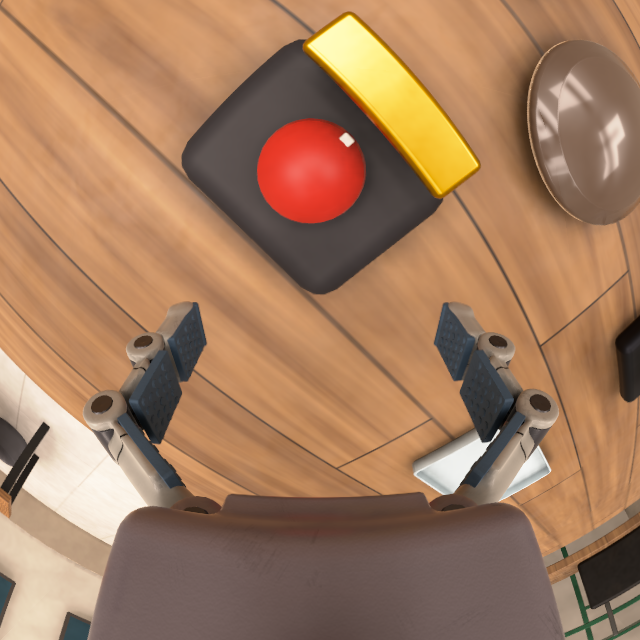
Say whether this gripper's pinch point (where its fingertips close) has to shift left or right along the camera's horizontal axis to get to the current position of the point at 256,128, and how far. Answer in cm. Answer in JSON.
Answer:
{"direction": "left", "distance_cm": 3.2}

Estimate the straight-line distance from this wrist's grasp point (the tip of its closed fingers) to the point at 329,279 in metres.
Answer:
0.050

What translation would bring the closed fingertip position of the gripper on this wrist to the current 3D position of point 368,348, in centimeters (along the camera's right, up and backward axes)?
(3.9, -2.2, -12.1)

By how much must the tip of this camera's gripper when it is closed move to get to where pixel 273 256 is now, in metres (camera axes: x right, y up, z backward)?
(-0.027, 0.038, -0.042)

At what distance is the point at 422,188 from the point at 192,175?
4.92 inches

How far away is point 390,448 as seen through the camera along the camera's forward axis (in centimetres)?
33.0

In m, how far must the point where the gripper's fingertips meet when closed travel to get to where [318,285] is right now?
0.052

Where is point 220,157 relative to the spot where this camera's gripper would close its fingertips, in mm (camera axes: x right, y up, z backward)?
(-52, 86, -8)

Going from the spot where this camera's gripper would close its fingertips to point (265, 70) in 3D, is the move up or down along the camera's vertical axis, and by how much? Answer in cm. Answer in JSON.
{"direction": "up", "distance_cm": 12.7}

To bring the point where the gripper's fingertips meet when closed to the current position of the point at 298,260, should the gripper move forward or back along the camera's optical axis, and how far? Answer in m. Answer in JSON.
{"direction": "forward", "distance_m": 0.037}

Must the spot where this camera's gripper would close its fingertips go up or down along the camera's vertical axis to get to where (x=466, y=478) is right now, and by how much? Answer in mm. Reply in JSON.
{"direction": "down", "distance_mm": 39}

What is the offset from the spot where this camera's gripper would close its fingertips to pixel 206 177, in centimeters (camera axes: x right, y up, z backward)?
(-6.2, 7.8, -1.4)

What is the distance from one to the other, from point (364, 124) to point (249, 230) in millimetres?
85

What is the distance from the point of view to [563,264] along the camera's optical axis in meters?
0.215

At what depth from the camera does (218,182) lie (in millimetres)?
155

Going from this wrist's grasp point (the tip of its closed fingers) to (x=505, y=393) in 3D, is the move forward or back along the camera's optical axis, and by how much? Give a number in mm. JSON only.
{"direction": "back", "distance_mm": 54}

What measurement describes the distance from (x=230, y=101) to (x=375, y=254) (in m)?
0.118

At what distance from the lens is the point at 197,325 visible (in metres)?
0.131

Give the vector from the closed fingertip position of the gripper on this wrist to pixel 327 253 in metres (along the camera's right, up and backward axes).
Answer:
(0.004, 0.038, -0.034)

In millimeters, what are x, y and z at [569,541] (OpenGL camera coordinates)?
(847, -752, -669)
